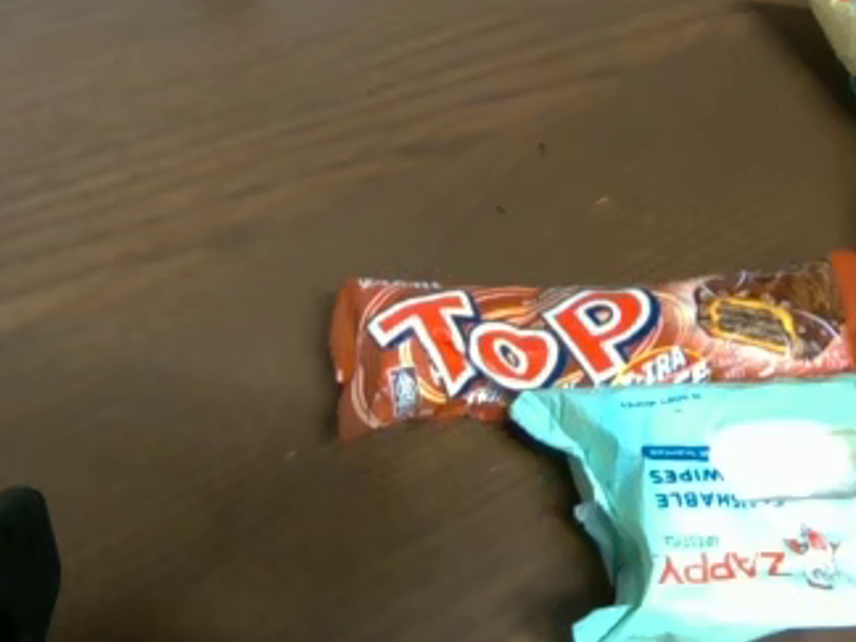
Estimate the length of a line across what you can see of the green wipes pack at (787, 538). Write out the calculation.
Real span ≈ 5.9 cm
Opposite edges: (764, 383), (800, 626)
Span in the image = sqrt((800 - 764)^2 + (626 - 383)^2) = 246 px
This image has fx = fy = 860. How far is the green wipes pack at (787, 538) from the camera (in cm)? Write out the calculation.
Depth = focal length * real span / span in the image = 860 * 5.9 / 246 = 20.6 cm
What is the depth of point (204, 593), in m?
0.223
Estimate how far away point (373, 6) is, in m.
0.402
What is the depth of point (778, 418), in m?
0.221
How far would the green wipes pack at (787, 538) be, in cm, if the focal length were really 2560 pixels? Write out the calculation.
Depth = focal length * real span / span in the image = 2560 * 5.9 / 246 = 61.4 cm
